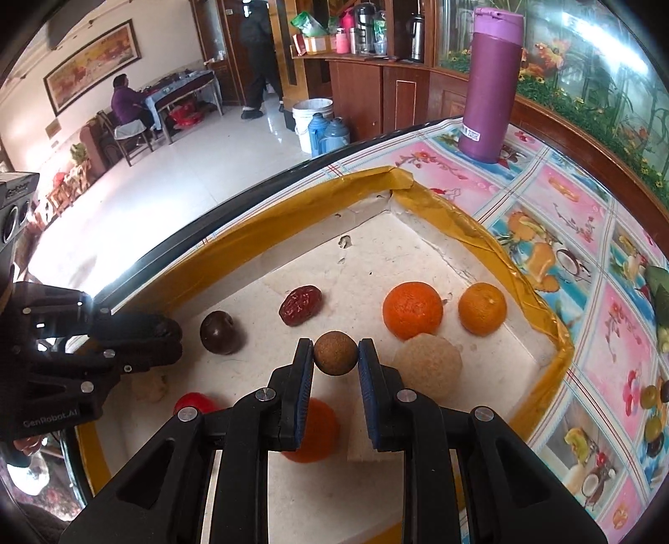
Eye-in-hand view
The small round brown fruit located at x=335, y=350 lies at roughly 10.9 cm from the camera.
Width-wise, the small round brown fruit located at x=335, y=350 comes in at 1.9 cm.
As far as I can tell, the purple flask located at x=486, y=110 is 21.8 cm from the camera.
